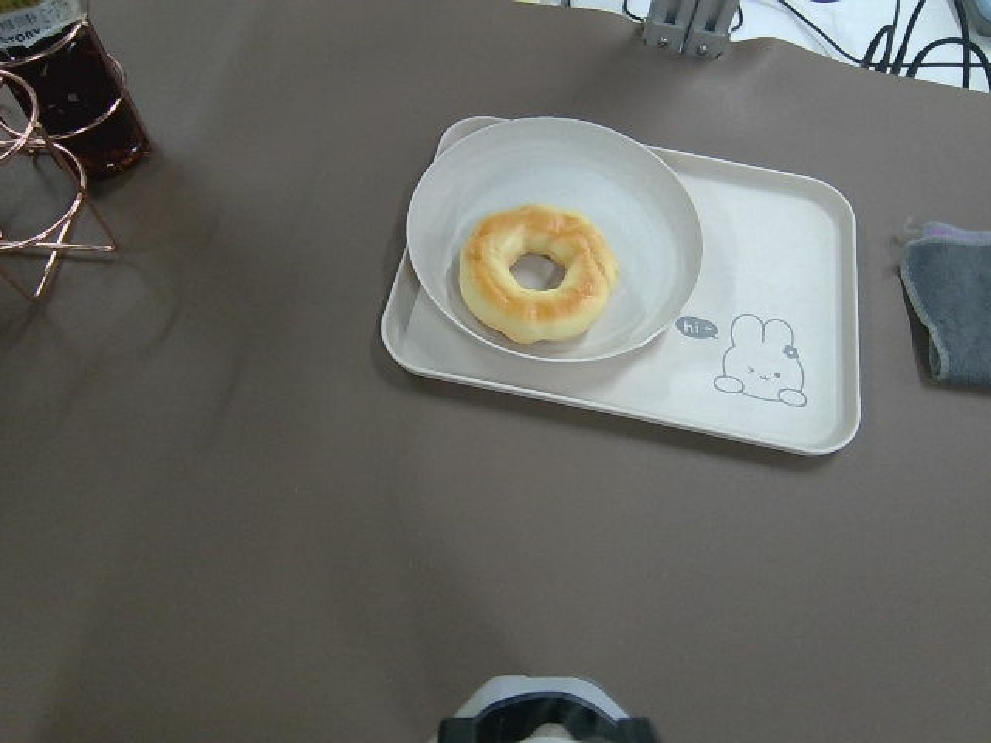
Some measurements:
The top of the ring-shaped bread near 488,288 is 3.4 cm above the tabletop.
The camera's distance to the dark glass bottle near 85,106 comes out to 45.9 cm.
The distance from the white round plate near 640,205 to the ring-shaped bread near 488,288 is 14.5 cm.
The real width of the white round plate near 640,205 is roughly 19.7 cm.
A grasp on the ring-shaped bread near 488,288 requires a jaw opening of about 9.6 cm.
